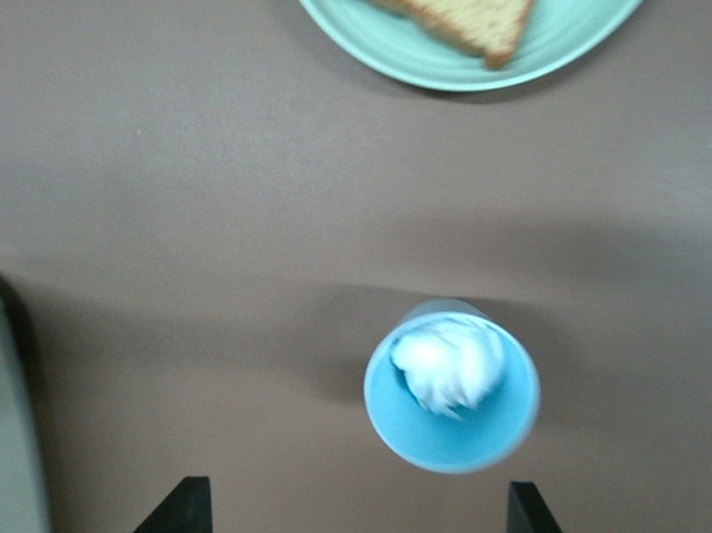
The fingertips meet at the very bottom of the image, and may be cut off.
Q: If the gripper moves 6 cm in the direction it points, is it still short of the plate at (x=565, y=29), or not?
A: yes
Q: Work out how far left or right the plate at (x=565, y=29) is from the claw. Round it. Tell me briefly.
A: I'd say 10 cm to the right.
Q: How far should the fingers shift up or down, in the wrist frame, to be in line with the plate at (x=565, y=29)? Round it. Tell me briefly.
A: Estimate: 20 cm up.
